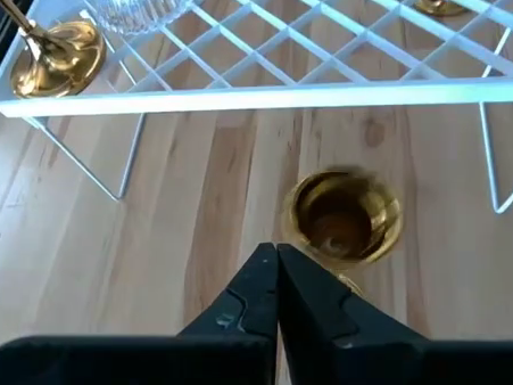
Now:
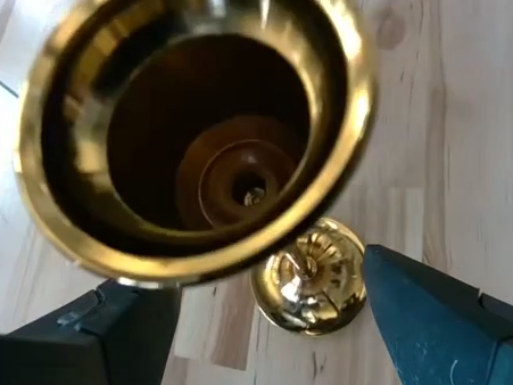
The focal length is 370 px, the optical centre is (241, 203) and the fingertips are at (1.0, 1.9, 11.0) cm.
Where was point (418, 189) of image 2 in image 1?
[400, 251]
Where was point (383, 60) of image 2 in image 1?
[370, 155]
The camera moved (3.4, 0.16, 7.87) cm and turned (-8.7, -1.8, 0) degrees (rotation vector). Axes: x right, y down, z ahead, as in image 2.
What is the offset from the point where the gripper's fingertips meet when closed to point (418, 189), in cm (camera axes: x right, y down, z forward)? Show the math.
Same point in image 1: (400, 251)
Lens distortion: small
With the camera's turn undone = (400, 251) rotated by (8.7, 1.8, 0) degrees = (413, 195)
Disparity in y = 195 − 189 = 6 px, too small to triangulate
Depth by eye ≈ 21.5 cm
Right of the camera = (x − centre x) × depth ÷ focal length = (418 − 241) × 21.5 ÷ 370 = 10.3 cm
Down from the camera = (y − centre y) × depth ÷ focal length = (189 − 203) × 21.5 ÷ 370 = -0.8 cm
Offset = (right, down, depth) − fingertips = (10.3, -0.8, 21.5) − (1.0, 1.9, 11.0) = (9.3, -2.7, 10.5) cm
Between the fingers? no
